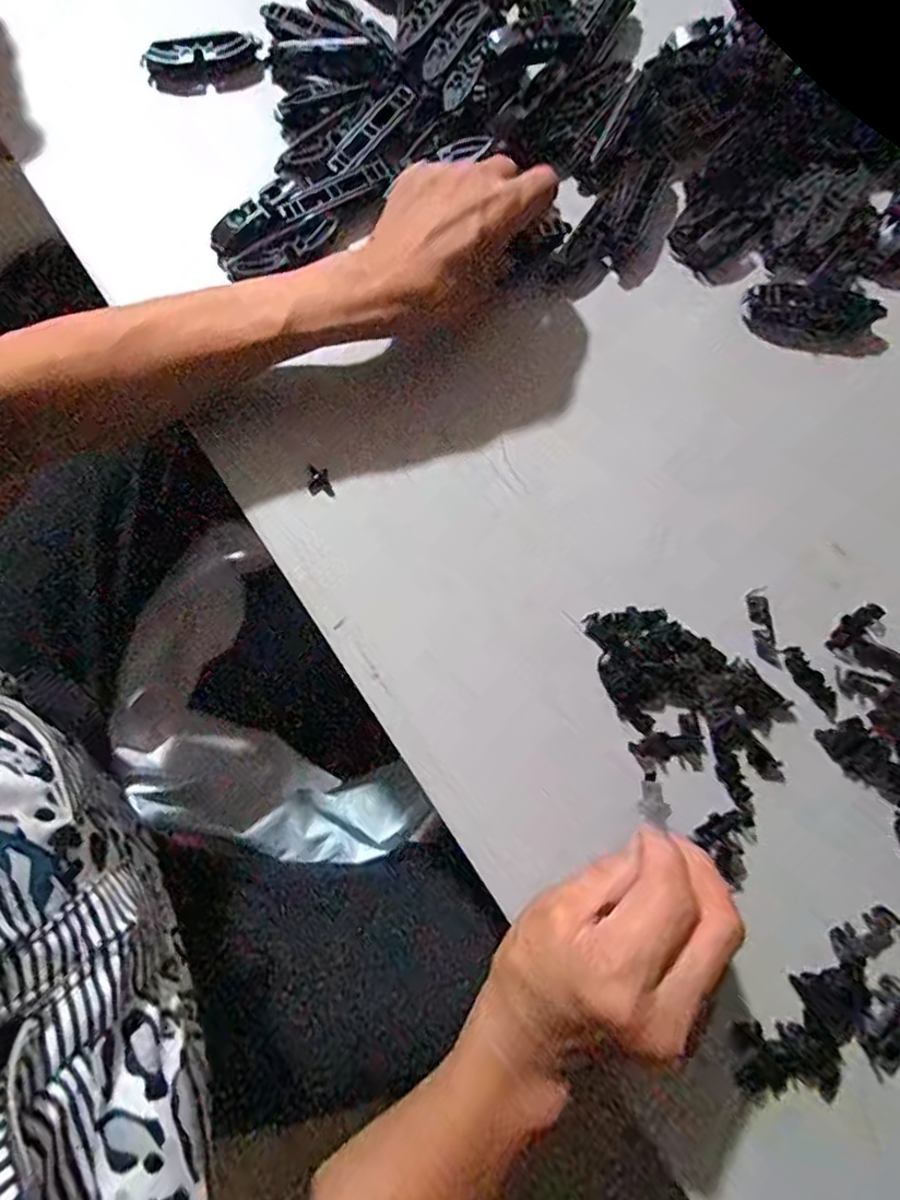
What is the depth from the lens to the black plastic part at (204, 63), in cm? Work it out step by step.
Opposite edges: (146, 73), (266, 56)
True size across the line of sight ≈ 8.4 cm
Apparent size = √((266 − 146)² + (73 − 56)²) = 121 px
Focal length ≈ 640 px
Depth = focal length × true size / apparent size = 640 × 8.4 / 121 = 44.4 cm
